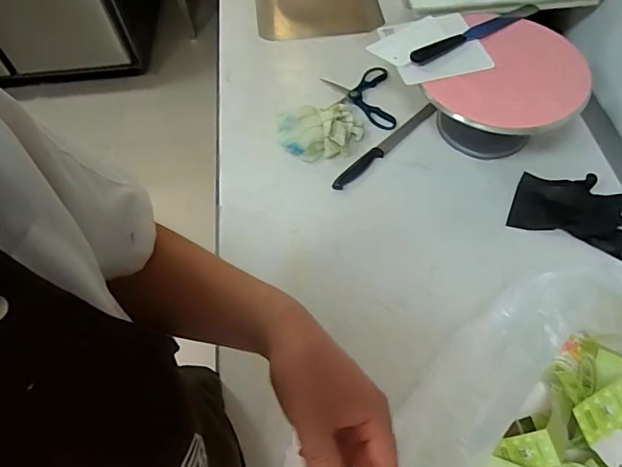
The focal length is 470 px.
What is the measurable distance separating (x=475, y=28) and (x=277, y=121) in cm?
39.5

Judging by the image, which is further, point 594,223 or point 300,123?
point 300,123

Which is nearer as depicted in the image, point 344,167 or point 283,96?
point 344,167

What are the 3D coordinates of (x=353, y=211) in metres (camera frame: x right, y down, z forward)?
(0.075, -0.038, 0.820)

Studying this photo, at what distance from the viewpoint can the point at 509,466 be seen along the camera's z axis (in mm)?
417

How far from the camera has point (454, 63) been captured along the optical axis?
0.77 meters

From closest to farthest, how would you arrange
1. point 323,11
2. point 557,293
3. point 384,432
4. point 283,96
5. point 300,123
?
point 384,432 → point 557,293 → point 300,123 → point 283,96 → point 323,11

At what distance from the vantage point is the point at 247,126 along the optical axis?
91.0 cm

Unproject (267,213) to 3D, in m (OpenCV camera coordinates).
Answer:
(-0.076, -0.036, 0.846)

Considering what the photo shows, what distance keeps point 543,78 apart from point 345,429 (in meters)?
0.69

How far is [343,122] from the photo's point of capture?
0.87 meters

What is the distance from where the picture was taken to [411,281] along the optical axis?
738 mm

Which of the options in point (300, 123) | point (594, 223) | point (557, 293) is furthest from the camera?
point (300, 123)

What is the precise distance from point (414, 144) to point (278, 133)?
256 mm

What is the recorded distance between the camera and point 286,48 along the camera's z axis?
3.425 ft

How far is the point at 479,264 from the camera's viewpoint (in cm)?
73.8

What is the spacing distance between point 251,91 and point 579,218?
0.67 m

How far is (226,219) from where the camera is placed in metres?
0.84

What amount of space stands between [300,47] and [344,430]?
35.02 inches

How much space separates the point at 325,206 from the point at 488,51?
0.39 metres

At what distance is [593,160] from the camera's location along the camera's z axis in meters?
0.78

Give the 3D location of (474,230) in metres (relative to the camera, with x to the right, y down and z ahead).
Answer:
(0.279, -0.006, 0.778)

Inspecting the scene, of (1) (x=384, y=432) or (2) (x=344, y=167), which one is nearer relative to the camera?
(1) (x=384, y=432)
